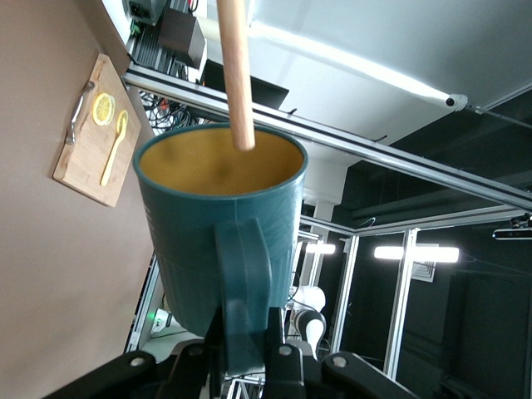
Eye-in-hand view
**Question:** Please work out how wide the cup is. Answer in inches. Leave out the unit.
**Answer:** 2.5

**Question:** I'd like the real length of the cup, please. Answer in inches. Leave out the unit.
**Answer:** 4.2

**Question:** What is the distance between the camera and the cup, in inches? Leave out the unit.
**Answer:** 4.5

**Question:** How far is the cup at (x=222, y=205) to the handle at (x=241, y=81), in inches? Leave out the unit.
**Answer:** 2.0

